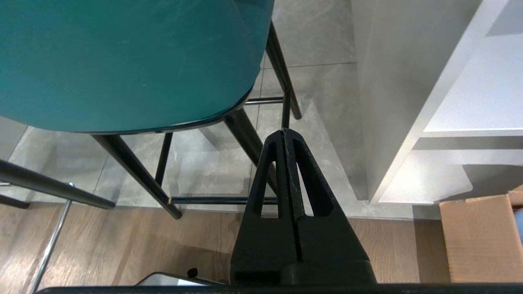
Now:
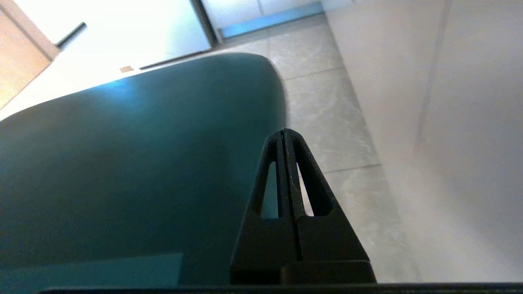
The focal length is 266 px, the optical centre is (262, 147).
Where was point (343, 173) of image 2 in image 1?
[326, 66]
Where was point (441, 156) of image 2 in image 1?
[382, 25]
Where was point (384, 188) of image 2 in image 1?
[356, 80]
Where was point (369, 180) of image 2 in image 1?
[346, 74]
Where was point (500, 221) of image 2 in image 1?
[392, 50]
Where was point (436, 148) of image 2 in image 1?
[380, 20]
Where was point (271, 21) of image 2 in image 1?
out of view
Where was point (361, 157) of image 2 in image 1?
[344, 56]
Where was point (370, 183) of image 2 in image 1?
[346, 76]
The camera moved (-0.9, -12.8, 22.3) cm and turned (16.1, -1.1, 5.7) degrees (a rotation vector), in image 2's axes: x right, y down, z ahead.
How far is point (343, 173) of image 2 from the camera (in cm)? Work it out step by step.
Match in image 1: (326, 66)
Lens distortion: small
With the camera's turn undone = (326, 66) rotated by (-16.1, 1.1, -5.7) degrees = (324, 137)
Disparity in y = 137 - 173 = -36 px
Pixels from centre = 137 - 147 = -10 px
Depth = (focal length * move down - pixels from centre * move ahead) / disparity = (266 * (-12.8) - (-10) * 22.3) / (-36) = (-3404.8 - (-223)) / (-36) = -3181.8 / (-36) = 88.4 cm
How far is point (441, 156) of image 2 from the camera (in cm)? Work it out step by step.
Match in image 1: (382, 25)
Lens distortion: small
With the camera's turn undone = (382, 25) rotated by (-16.1, 1.1, -5.7) degrees = (369, 96)
Disparity in x = 369 - 441 = -72 px
Pixels from centre = 369 - 262 = 107 px
Depth = (focal length * move right - pixels from centre * move ahead) / disparity = (266 * (-0.9) - 107 * 22.3) / (-72) = (-239.4 - 2386.1) / (-72) = -2625.5 / (-72) = 36.5 cm
